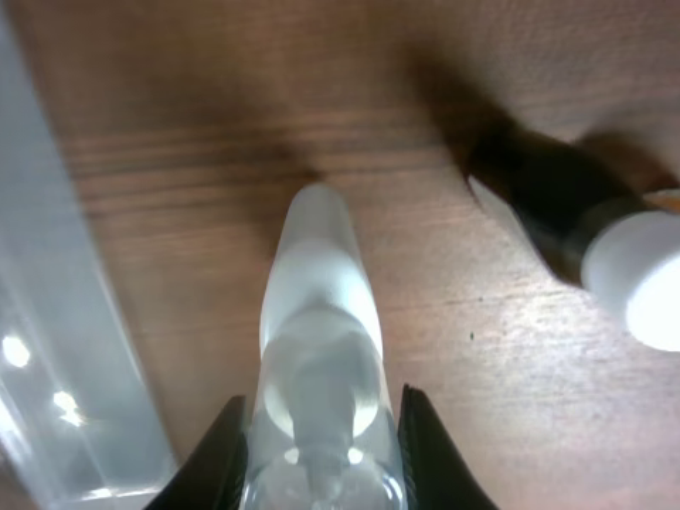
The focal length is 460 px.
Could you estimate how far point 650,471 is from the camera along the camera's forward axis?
296 millimetres

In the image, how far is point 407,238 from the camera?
225 millimetres

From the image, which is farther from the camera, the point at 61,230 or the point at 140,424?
the point at 140,424

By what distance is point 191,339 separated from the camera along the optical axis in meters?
0.242

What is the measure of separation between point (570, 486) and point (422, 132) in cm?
24.5

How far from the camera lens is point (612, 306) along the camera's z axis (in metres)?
0.121

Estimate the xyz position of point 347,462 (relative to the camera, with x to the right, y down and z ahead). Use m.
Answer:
(0.001, 0.031, 0.068)

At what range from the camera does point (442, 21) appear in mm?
188

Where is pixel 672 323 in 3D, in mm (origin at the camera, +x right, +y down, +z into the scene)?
(78, 16, 115)

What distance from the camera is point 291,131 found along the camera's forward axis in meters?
0.201

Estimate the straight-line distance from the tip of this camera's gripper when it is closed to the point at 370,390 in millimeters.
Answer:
20

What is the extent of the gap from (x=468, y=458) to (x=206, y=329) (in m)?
0.177

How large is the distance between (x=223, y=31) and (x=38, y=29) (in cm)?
7.7

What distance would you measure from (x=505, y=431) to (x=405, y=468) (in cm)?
24.2

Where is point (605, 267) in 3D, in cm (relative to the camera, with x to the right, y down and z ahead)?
(6.7, 0.3, 12.3)

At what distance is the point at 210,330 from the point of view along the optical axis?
241mm

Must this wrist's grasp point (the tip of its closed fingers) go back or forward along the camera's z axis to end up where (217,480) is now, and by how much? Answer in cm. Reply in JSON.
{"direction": "back", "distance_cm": 3.5}

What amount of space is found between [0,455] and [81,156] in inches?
8.24

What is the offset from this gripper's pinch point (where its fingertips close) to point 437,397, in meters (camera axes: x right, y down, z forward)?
(0.063, 0.046, 0.171)

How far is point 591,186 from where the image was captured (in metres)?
0.142

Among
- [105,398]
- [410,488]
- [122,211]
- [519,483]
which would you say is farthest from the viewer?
[519,483]

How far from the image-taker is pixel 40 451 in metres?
0.270

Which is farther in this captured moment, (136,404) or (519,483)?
(519,483)

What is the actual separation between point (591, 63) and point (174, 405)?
0.877 ft

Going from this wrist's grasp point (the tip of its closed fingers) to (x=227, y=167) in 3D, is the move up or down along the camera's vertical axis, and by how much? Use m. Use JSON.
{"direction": "up", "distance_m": 0.074}

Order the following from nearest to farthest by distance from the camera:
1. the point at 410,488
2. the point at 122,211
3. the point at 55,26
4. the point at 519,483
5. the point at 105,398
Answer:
the point at 410,488 < the point at 55,26 < the point at 122,211 < the point at 105,398 < the point at 519,483
